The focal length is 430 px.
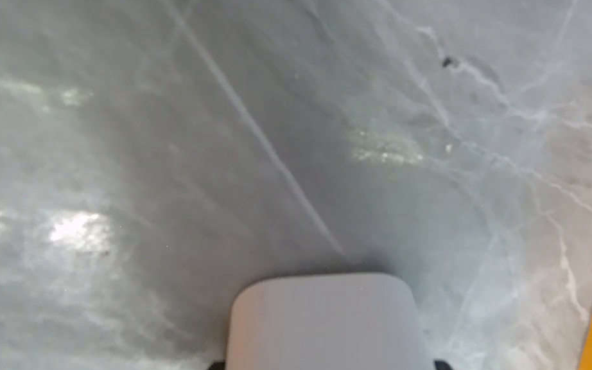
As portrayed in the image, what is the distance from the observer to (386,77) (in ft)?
0.259

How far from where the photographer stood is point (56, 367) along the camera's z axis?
0.098 m

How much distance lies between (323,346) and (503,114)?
57 mm

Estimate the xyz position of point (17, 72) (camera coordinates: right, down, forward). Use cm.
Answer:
(-4.3, -1.7, 7.0)

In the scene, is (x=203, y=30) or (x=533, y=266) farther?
(x=533, y=266)

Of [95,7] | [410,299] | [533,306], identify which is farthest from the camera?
[533,306]

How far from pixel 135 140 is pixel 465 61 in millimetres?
63

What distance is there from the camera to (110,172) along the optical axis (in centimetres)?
8.0

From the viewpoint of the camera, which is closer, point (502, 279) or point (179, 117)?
point (179, 117)

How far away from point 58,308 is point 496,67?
9.7 centimetres

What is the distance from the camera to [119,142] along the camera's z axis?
7.7 centimetres

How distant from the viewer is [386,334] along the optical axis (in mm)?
83

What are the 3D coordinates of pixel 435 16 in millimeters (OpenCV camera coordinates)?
(26, -29, 75)

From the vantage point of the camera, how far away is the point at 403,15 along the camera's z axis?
74 mm

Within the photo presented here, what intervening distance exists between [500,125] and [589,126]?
2.3 centimetres

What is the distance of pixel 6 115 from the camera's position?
72 millimetres

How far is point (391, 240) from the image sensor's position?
97mm

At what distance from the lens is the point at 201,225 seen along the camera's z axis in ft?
0.287

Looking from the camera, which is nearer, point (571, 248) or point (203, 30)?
point (203, 30)

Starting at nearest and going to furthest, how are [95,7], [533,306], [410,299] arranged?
[95,7]
[410,299]
[533,306]

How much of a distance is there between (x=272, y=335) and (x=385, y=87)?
48 millimetres

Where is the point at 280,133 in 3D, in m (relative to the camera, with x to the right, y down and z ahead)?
(-0.003, -0.009, 0.081)
